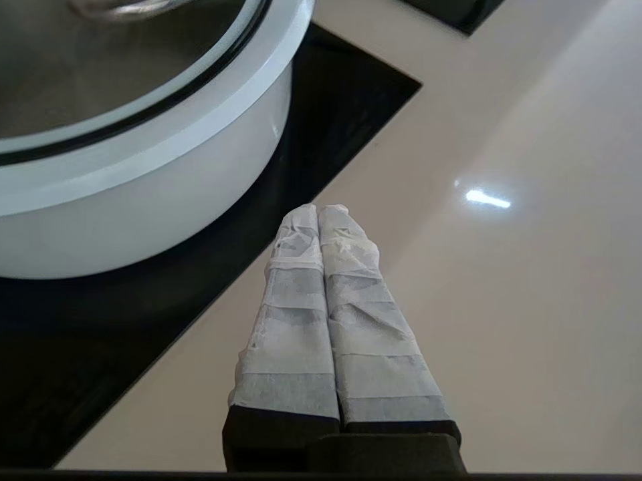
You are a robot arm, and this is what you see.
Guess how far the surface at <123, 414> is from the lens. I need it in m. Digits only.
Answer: 0.245
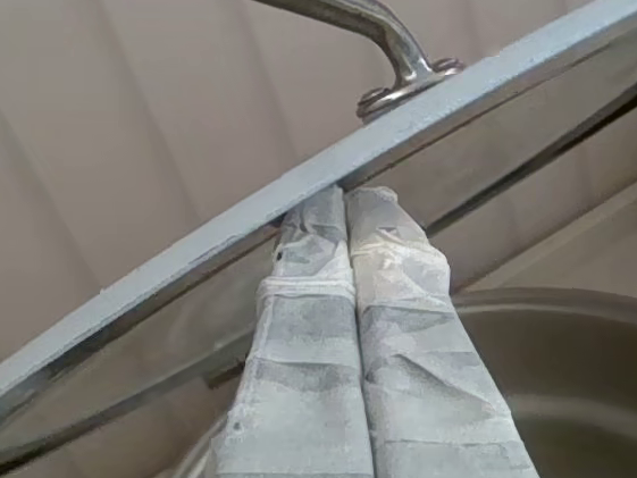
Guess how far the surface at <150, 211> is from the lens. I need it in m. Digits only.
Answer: 0.455
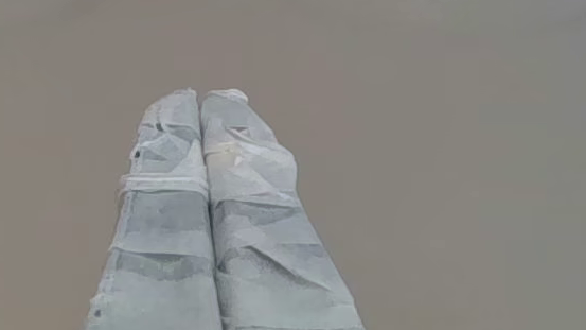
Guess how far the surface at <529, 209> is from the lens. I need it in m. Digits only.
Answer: 0.299
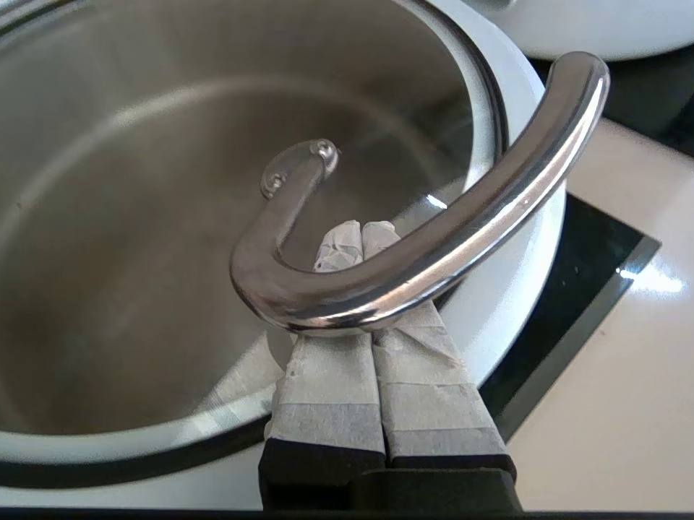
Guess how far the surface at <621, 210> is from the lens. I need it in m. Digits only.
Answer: 0.330
